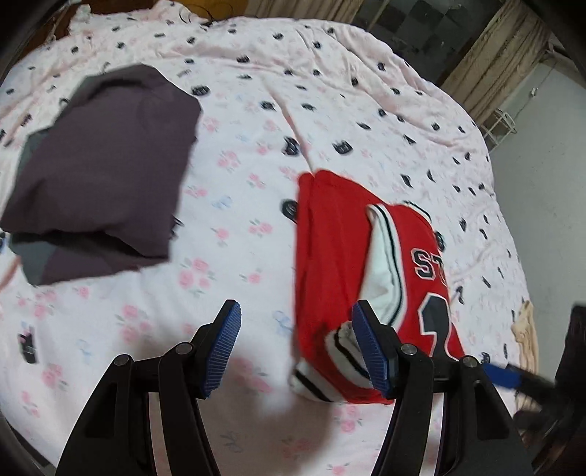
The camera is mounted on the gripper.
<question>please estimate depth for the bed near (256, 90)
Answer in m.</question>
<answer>0.349 meters.</answer>
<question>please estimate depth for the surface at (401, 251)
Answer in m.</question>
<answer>0.198 meters.</answer>
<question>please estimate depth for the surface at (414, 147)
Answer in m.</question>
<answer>0.432 meters.</answer>
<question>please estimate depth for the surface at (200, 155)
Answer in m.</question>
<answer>0.216 meters.</answer>
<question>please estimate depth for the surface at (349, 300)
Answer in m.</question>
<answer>0.167 meters.</answer>
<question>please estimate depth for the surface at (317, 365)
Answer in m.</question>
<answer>0.134 meters.</answer>
